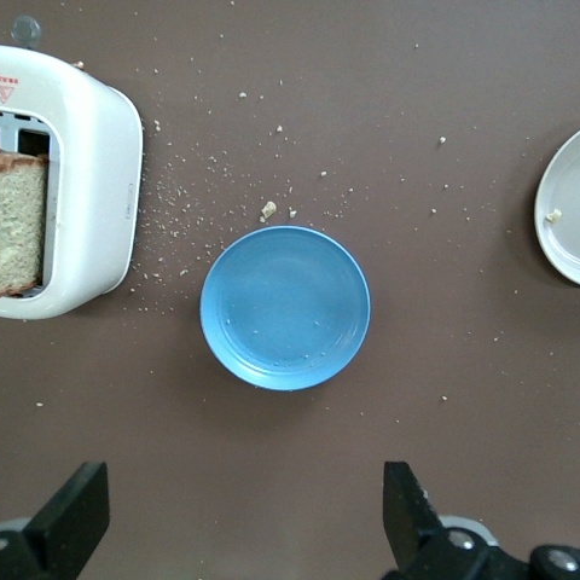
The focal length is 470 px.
For a person standing where the camera is and facing the same way, which hand, left or right, is nearer to the white toaster? -> left
If one sentence says the white toaster is not left of centre and another says the white toaster is not right of centre, which sentence is correct, the second or the first? -> the second
